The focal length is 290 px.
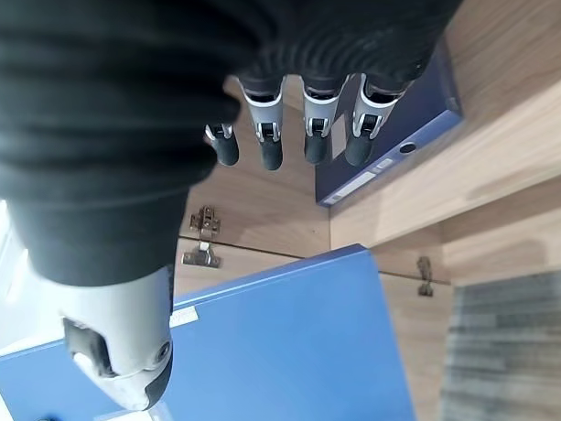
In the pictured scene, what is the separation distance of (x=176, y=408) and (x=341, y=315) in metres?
0.148

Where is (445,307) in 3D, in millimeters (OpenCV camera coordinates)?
(421, 252, 763)

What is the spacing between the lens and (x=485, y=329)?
0.718 metres

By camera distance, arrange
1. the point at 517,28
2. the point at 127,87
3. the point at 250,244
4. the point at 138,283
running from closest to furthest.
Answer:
the point at 127,87 < the point at 138,283 < the point at 517,28 < the point at 250,244

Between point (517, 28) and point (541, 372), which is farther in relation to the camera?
point (541, 372)

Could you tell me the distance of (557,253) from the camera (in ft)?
1.920

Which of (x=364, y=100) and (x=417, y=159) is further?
(x=417, y=159)

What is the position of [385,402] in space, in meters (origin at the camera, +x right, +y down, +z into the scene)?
(0.085, 0.156, 0.234)

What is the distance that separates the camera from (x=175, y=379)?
212 millimetres

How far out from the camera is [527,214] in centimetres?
63.8

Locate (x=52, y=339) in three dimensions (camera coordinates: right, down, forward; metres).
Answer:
(-0.175, 0.099, 0.206)

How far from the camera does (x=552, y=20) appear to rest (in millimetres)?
333

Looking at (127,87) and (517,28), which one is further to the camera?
(517,28)

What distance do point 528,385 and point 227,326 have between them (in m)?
0.753

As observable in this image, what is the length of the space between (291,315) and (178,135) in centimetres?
19.0

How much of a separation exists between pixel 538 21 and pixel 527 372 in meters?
0.669

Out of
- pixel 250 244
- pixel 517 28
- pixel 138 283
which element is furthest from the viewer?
pixel 250 244

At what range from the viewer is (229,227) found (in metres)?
0.513

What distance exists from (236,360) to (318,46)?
216 mm

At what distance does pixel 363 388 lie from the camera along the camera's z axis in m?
0.232

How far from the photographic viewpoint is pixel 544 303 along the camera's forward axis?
634mm

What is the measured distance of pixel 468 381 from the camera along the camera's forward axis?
28.57 inches

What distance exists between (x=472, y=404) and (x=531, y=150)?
0.681 metres
